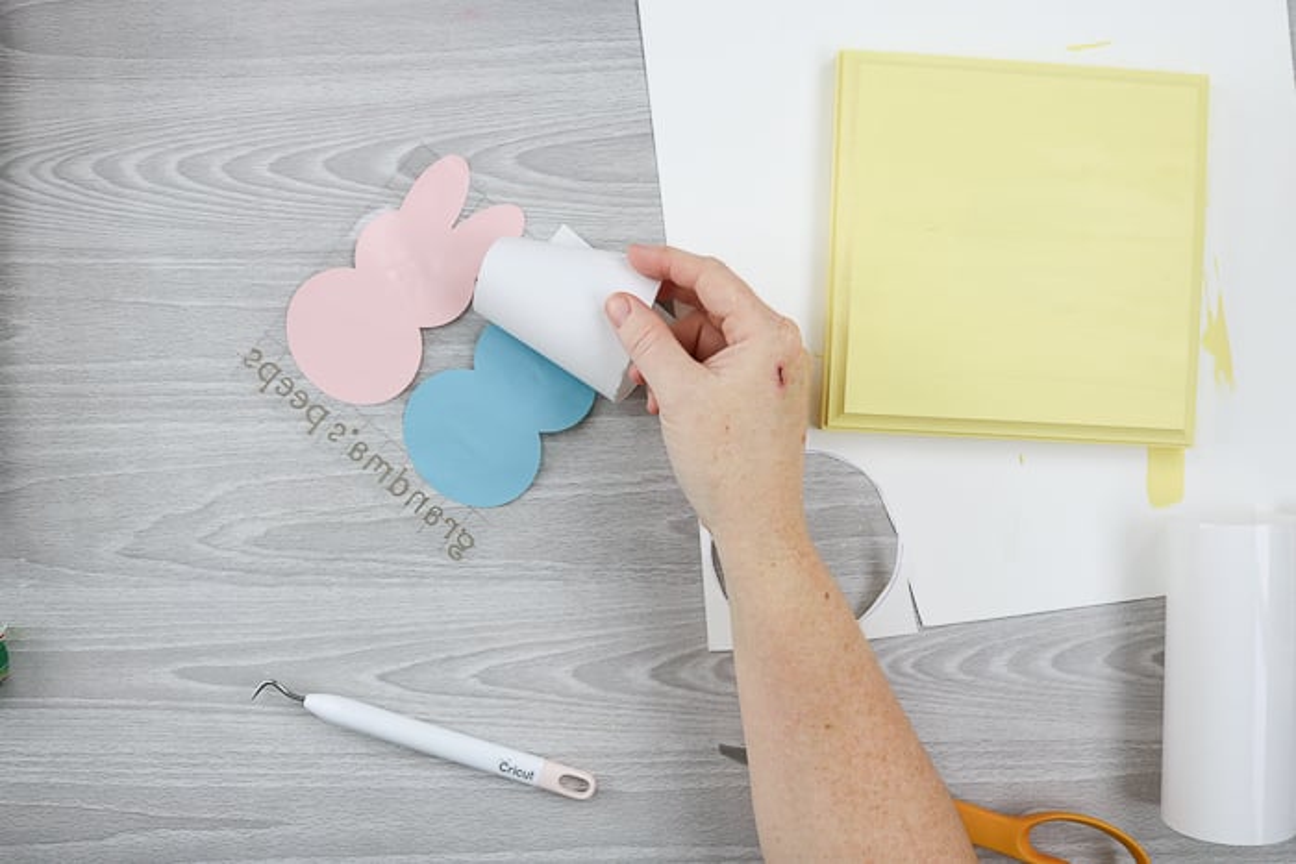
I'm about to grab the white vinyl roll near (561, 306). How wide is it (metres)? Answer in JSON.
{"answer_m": 0.051}

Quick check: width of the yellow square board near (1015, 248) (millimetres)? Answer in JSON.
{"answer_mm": 187}

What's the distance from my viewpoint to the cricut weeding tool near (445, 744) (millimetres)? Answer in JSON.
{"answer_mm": 744}

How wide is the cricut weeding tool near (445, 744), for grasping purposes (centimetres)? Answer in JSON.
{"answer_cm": 1.2}

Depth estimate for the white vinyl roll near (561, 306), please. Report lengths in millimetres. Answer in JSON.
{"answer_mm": 729}

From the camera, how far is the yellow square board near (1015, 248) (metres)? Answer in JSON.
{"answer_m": 0.765}

